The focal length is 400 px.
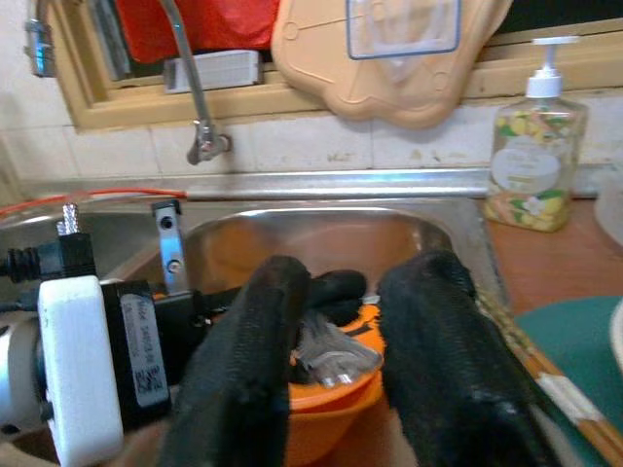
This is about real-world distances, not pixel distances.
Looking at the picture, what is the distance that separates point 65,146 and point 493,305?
0.786m

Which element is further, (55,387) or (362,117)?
(362,117)

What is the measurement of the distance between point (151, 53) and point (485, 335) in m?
0.709

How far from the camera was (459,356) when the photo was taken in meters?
0.062

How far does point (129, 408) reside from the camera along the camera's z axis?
113 millimetres

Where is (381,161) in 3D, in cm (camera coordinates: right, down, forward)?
(10.1, -10.0, 56.2)

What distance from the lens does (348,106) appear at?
53.0 cm

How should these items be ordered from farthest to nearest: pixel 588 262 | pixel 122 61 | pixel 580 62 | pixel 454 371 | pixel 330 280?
pixel 122 61, pixel 580 62, pixel 588 262, pixel 330 280, pixel 454 371

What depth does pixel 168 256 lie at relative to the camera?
17.4cm

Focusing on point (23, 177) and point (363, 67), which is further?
point (23, 177)

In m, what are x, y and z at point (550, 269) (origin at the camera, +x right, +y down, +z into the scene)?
(0.212, 0.034, 0.343)

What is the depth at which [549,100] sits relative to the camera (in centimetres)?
37.2

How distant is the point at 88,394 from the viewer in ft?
0.322

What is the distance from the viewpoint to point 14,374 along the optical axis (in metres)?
0.120

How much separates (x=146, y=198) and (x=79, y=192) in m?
0.127

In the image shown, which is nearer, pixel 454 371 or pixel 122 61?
pixel 454 371

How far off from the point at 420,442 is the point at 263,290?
0.132ft

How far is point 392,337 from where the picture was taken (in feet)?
0.271

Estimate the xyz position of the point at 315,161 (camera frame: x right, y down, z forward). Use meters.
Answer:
(0.008, -0.104, 0.594)

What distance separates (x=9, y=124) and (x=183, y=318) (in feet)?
2.757

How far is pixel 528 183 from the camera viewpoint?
395 mm

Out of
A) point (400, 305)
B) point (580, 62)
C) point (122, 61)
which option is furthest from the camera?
point (122, 61)

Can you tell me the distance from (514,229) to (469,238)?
60 millimetres
